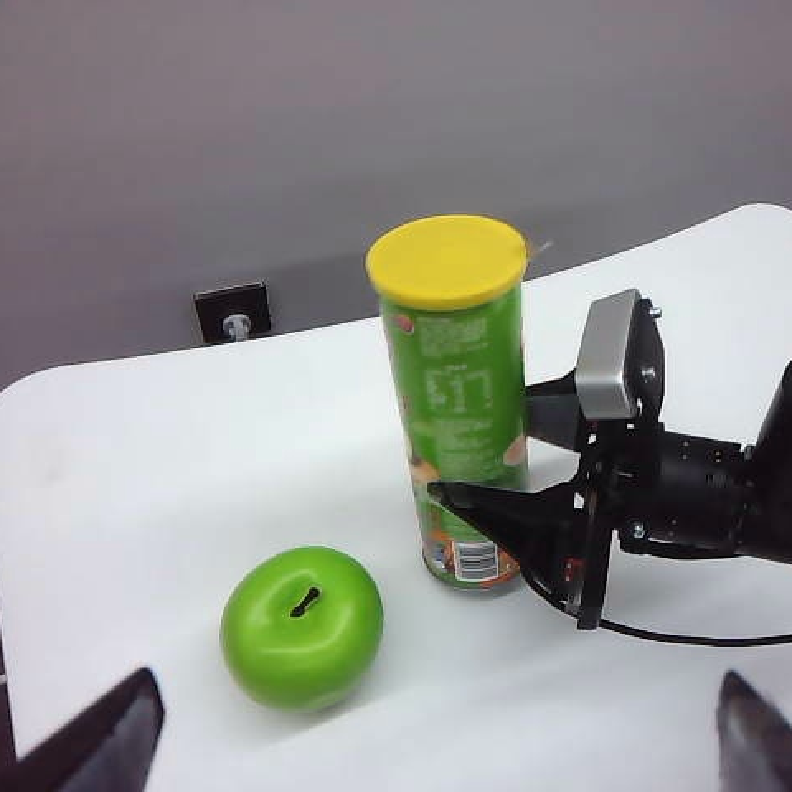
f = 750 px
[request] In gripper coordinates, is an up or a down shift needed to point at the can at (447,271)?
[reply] You'd move down.
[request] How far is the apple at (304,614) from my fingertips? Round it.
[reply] About 30 cm from the apple at (304,614).
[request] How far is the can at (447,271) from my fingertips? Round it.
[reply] About 22 cm from the can at (447,271).
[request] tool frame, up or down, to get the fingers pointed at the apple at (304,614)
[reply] Move down.
